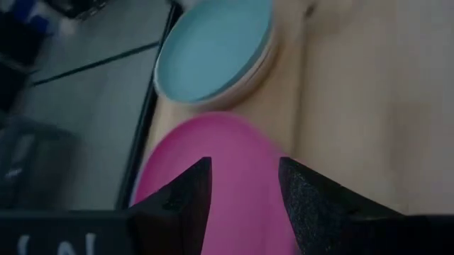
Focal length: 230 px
how much further forward from the fingertips to the bright blue plate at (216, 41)
The bright blue plate is 237 mm ahead.
pointing line of jaws within 30 mm of the bright blue plate
No.
